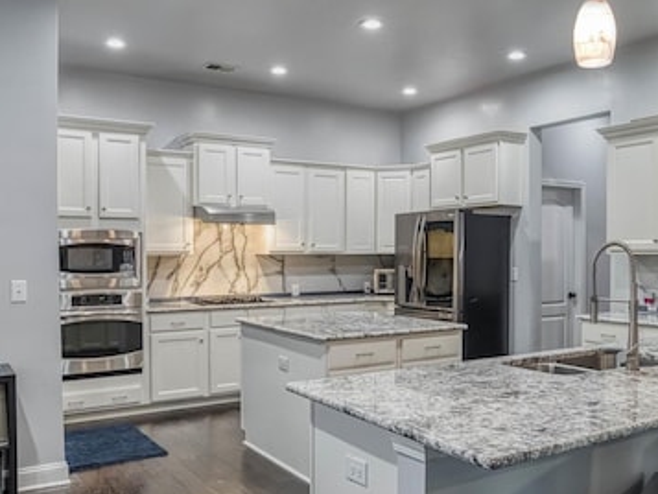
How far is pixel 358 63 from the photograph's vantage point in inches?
236

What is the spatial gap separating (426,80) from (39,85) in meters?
3.66

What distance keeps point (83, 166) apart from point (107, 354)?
1494mm

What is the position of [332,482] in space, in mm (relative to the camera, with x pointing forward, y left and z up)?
(2151, -13, -764)

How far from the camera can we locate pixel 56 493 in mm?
3867

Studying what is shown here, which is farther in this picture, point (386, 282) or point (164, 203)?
point (386, 282)

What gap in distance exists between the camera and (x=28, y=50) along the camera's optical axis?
3.99 meters

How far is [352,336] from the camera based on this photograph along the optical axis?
12.4 feet

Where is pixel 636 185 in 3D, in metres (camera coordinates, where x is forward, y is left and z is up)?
(4.91, -2.29, 0.46)

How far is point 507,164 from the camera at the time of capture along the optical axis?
6126mm

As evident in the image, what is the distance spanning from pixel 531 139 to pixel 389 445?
4.91m

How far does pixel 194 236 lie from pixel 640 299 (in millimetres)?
4048

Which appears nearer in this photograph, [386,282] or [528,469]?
[528,469]

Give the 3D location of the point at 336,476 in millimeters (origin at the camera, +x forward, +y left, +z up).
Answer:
(2129, -25, -738)

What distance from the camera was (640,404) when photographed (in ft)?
6.33

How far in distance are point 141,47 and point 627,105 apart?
3.90m

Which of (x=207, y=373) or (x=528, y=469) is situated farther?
(x=207, y=373)

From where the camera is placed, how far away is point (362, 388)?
2230mm

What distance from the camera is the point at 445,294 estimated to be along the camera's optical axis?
19.9 feet

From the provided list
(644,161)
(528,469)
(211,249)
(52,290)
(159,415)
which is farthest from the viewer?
(211,249)

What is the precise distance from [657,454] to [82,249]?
14.6 ft

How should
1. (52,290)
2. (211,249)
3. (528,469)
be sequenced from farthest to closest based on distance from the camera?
(211,249) → (52,290) → (528,469)

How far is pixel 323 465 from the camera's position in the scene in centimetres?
220
